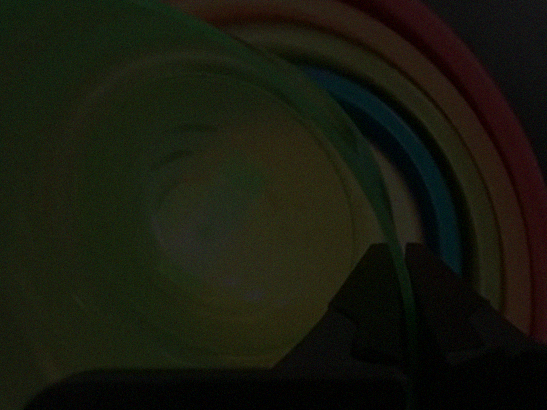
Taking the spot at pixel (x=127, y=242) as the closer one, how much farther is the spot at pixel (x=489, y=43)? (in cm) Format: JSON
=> {"answer_cm": 5.2}
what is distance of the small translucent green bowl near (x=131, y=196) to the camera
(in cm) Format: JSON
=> {"answer_cm": 14.5}
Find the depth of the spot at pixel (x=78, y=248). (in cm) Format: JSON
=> {"answer_cm": 15.0}
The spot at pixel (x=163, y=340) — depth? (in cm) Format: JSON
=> {"answer_cm": 15.1}
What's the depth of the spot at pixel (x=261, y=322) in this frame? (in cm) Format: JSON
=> {"answer_cm": 14.3}
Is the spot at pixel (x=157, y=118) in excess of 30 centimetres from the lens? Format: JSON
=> {"answer": false}
